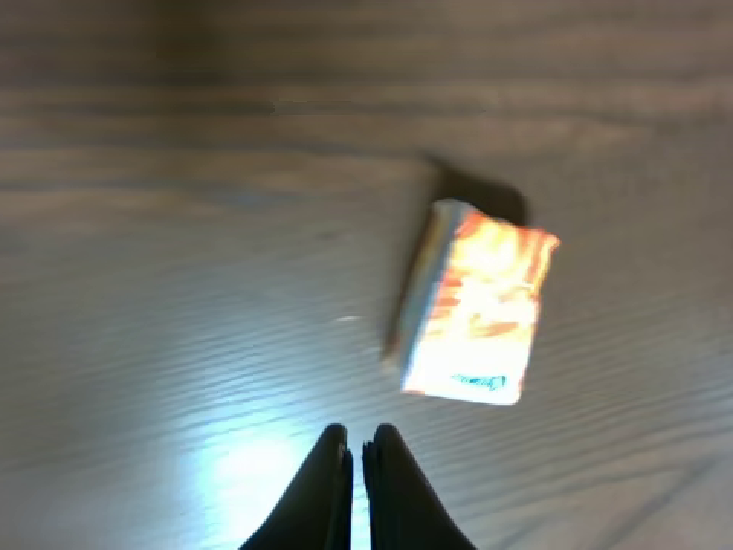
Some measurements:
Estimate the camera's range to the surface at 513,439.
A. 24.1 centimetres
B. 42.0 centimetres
A
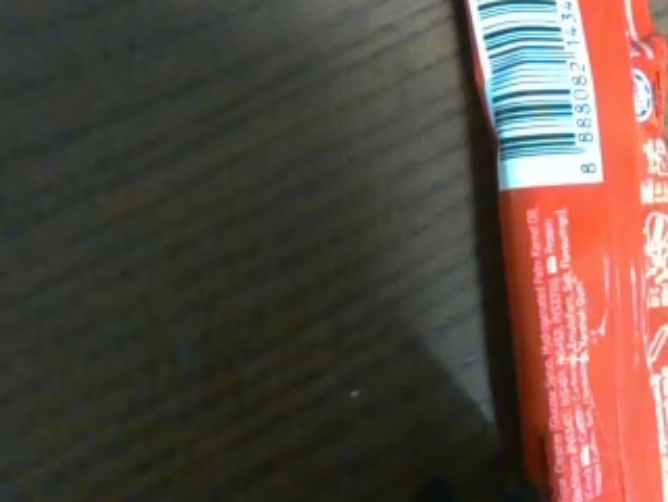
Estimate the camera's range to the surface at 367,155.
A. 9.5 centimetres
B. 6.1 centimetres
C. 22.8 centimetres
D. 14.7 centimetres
A
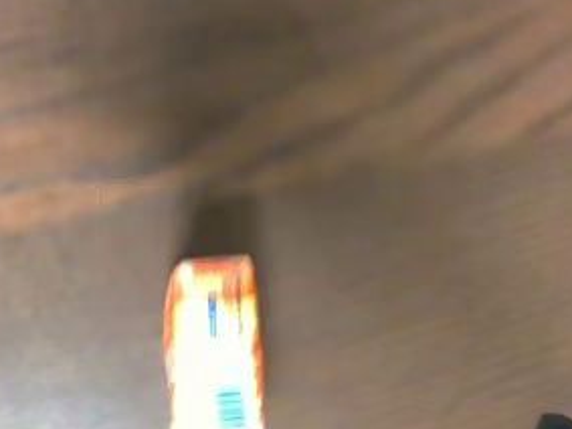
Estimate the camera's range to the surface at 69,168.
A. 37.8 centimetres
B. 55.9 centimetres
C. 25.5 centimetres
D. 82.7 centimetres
C
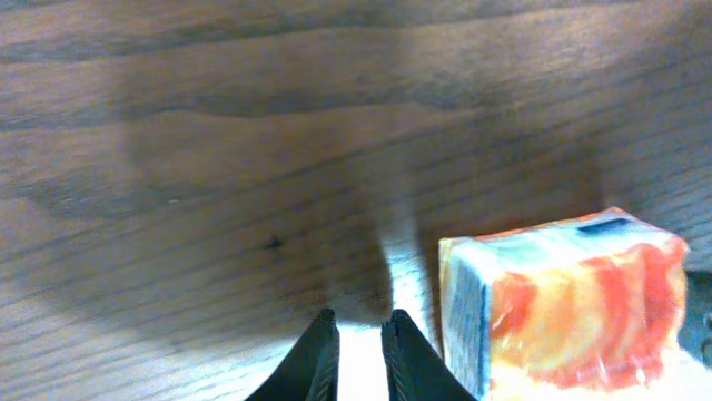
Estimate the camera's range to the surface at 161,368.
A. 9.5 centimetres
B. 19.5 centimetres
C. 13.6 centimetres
A
